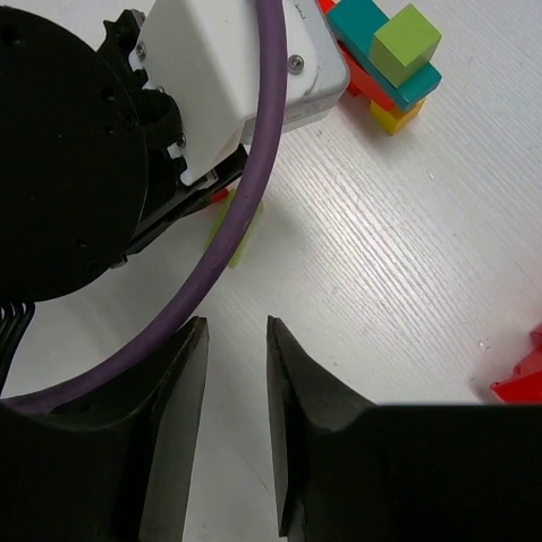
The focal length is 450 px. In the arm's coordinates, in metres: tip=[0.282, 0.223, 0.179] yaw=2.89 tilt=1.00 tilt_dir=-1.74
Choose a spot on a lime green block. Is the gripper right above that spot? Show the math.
Lime green block: at (405, 44)
Spot straight below the gripper: (275, 327)
Offset right in the picture ≈ 0.075 m
Offset up in the picture ≈ 0.147 m
Picture right, in the arm's axes = (cos(yaw), sin(yaw)) = (cos(2.89), sin(2.89)) = (-0.969, 0.249)
Picture up, in the arm's axes = (-sin(yaw), cos(yaw)) = (-0.249, -0.969)
Move = offset right · picture right + offset up · picture up = 0.075 · (-0.969, 0.249) + 0.147 · (-0.249, -0.969) = (-0.109, -0.124) m
New position = tip + move = (0.282, 0.223) + (-0.109, -0.124) = (0.173, 0.099) m
Length of the move = √((-0.109)² + (-0.124)²) = 0.165 m
Lined up (within 0.02 m)? 0.165 ≥ 0.02, so no
